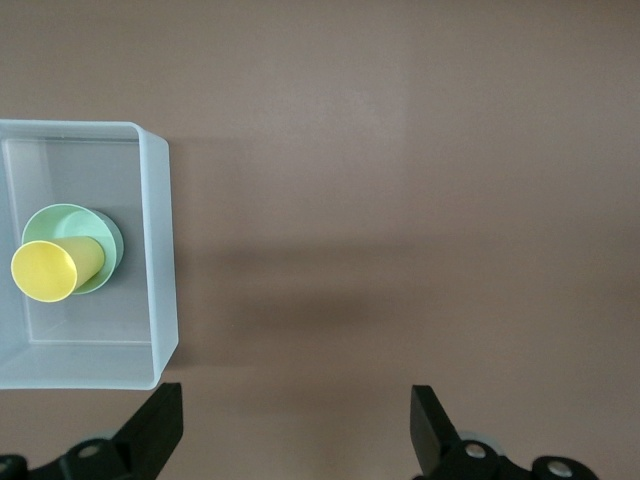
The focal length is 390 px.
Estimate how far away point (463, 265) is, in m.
0.56
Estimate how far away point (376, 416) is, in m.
0.61
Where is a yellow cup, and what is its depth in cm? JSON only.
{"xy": [50, 269], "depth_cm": 47.5}
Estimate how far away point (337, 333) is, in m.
0.58
